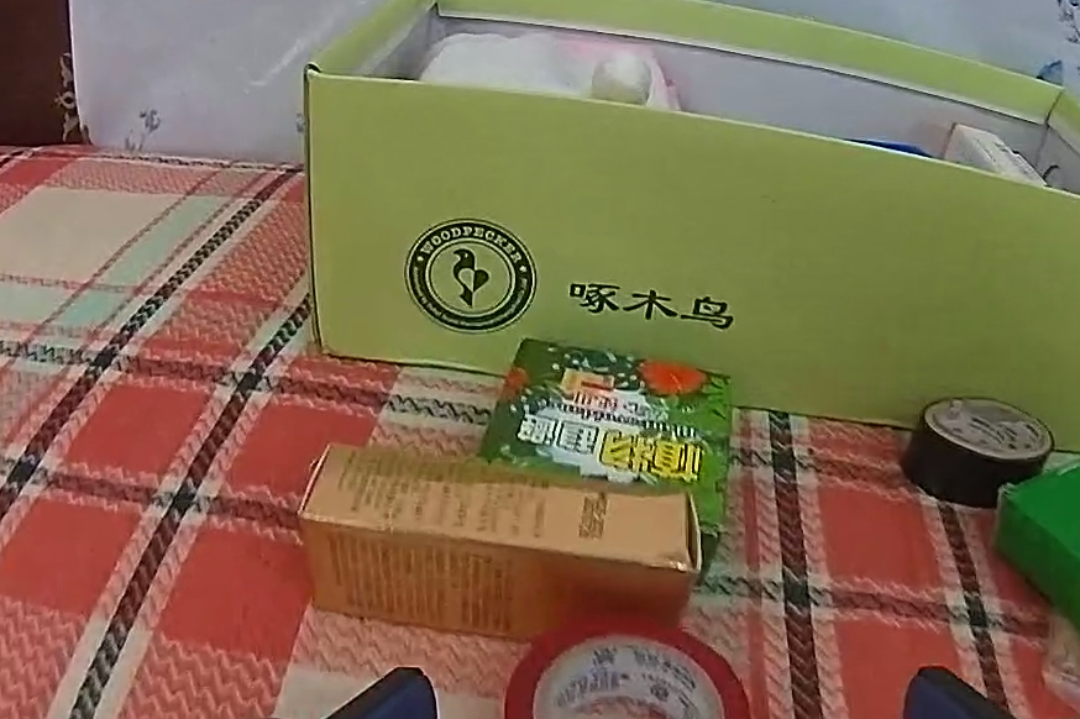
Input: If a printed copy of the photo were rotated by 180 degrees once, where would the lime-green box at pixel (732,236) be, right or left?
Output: left
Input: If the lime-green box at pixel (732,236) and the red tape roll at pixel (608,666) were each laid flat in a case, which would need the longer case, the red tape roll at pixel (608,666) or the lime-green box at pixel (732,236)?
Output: the lime-green box
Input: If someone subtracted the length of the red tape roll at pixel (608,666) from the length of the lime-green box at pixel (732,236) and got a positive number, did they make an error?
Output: no
